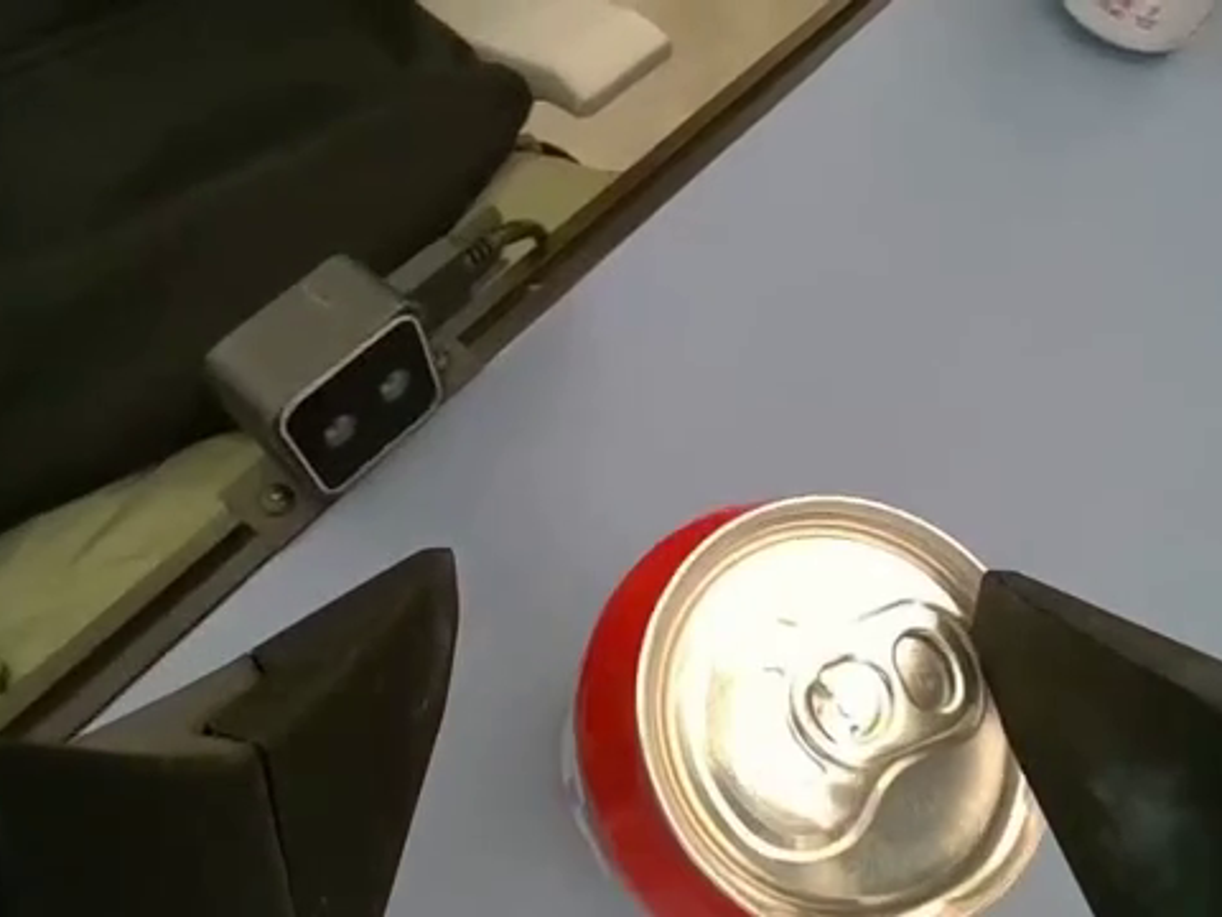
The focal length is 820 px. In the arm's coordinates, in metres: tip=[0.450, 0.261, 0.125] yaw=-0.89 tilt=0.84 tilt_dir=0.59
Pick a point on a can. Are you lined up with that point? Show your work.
Can: pixel (821, 701)
Spot straight below the gripper: (742, 604)
Error right in the image ≈ 0.009 m
Error up in the image ≈ -0.013 m
Image right, in the arm's axes = (cos(yaw), sin(yaw)) = (cos(-0.89), sin(-0.89)) = (0.629, -0.777)
Image up, in the arm's axes = (-sin(yaw), cos(yaw)) = (0.777, 0.629)
Move = error right × image right + error up × image up = 0.009 × (0.629, -0.777) + (-0.013) × (0.777, 0.629) = (-0.004, -0.015) m
Goal = tip + move = (0.450, 0.261) + (-0.004, -0.015) = (0.446, 0.246) m
Distance to move = √((-0.004)² + (-0.015)²) = 0.016 m
Lined up (within 0.02 m)? 0.016 < 0.02, so yes
